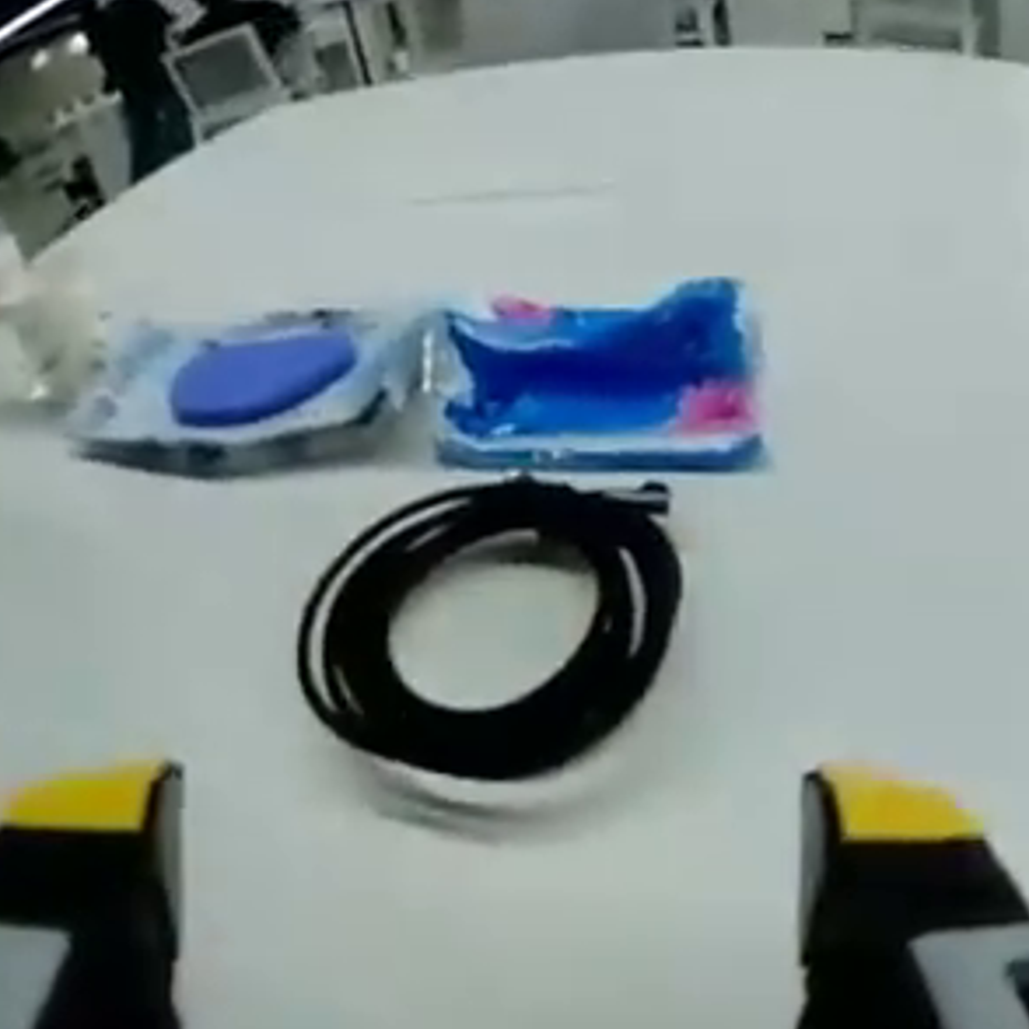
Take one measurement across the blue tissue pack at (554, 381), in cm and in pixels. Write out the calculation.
Actual size: about 13.4 cm
Edge pixels: (435, 386), (757, 373)
Apparent size = sqrt((757 - 435)^2 + (386 - 373)^2) = 322 px
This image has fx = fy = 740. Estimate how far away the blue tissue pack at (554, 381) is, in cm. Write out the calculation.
Depth = focal length * actual size / apparent size = 740 * 13.4 / 322 = 30.8 cm
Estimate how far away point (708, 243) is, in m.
0.407
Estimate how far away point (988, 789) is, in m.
0.145
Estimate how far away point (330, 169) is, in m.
0.720
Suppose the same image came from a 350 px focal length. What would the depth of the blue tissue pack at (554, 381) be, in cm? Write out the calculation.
Depth = focal length * actual size / apparent size = 350 * 13.4 / 322 = 14.6 cm
